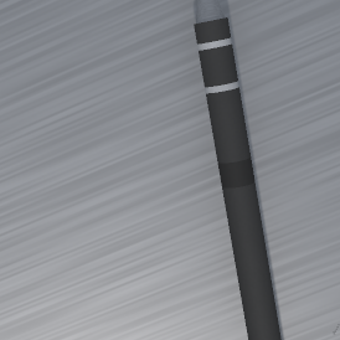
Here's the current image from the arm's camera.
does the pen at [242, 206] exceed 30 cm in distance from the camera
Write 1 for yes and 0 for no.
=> 0
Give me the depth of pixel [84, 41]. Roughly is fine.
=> That's 21 cm.
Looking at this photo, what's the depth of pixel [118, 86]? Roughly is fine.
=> Around 21 cm.
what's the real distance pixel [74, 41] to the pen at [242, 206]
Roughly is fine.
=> 6 cm
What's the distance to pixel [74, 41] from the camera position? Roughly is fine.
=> About 21 cm.
